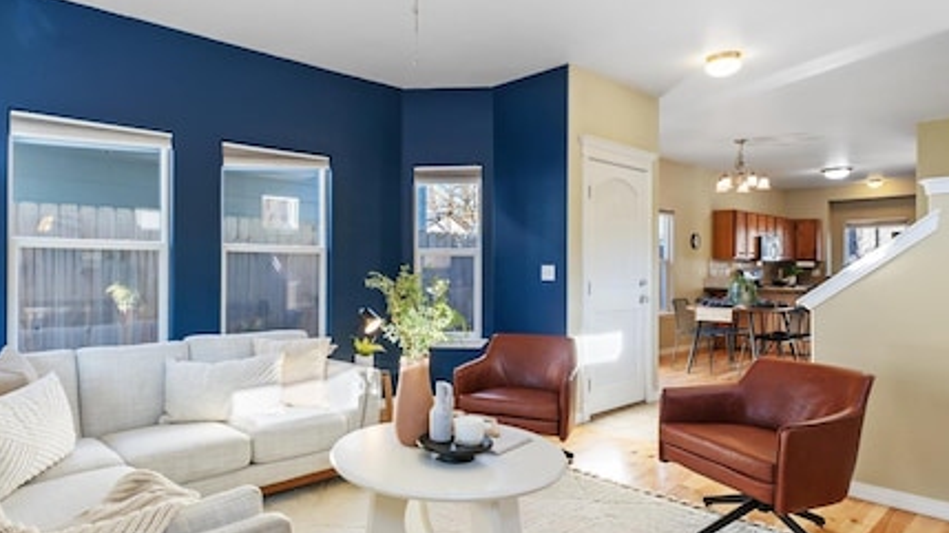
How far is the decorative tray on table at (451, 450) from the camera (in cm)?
230.3
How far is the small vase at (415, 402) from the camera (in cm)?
245.9
